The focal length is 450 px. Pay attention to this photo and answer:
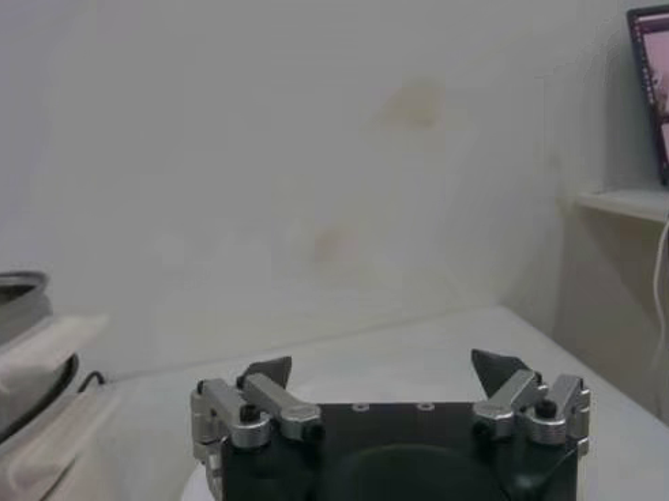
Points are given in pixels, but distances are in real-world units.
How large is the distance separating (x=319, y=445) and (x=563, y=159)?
679mm

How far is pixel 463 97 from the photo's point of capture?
25.32 inches

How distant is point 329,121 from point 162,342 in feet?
1.304

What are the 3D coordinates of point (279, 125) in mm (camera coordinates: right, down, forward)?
(-74, -170, 623)

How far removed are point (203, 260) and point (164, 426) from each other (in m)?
0.225

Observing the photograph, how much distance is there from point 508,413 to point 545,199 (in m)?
0.624

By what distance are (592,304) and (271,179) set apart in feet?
1.857

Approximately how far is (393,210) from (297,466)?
0.555 meters

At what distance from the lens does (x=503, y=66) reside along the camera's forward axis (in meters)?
0.641

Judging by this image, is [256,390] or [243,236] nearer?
[256,390]

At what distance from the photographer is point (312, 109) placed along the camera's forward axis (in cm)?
62.3

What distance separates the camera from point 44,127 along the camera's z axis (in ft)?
1.941

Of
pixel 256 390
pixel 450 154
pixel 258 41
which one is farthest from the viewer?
pixel 450 154

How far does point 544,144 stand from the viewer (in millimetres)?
671

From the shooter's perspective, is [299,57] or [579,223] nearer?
[299,57]

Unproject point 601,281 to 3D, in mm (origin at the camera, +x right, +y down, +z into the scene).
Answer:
(451, 52, 726)

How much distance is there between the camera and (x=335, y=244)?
2.180 ft

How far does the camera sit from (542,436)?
0.136 meters

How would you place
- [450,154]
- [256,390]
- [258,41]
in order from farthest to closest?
1. [450,154]
2. [258,41]
3. [256,390]

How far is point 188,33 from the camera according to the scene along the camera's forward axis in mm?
588

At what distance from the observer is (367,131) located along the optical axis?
637mm

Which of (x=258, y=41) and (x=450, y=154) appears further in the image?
(x=450, y=154)

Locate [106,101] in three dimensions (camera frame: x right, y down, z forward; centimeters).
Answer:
(-29.0, -19.1, 59.3)
